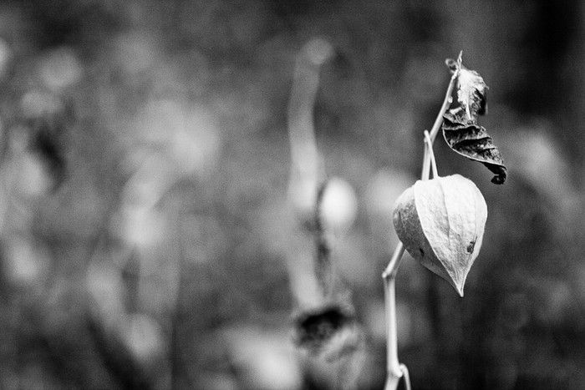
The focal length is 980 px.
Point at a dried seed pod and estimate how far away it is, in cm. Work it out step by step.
Pixel: (442, 225)
Opposite edges: (431, 179), (461, 296)
Size in pixels = √((461 - 431)² + (296 - 179)²) = 121 px
Real size ≈ 4.6 cm
Depth = focal length × real size / size in pixels = 980 × 4.6 / 121 = 37.3 cm
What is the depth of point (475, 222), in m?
0.38
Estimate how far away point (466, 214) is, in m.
0.38
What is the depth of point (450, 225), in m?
0.37
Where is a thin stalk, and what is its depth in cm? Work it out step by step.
Pixel: (431, 154)
Opposite edges: (425, 130), (436, 177)
Size in pixels = √((436 - 425)² + (177 - 130)²) = 48 px
Real size ≈ 1.9 cm
Depth = focal length × real size / size in pixels = 980 × 1.9 / 48 = 38.8 cm
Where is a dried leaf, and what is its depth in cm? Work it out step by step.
Pixel: (467, 122)
Opposite edges: (454, 60), (492, 182)
Size in pixels = √((492 - 454)² + (182 - 60)²) = 128 px
Real size ≈ 4.9 cm
Depth = focal length × real size / size in pixels = 980 × 4.9 / 128 = 37.5 cm
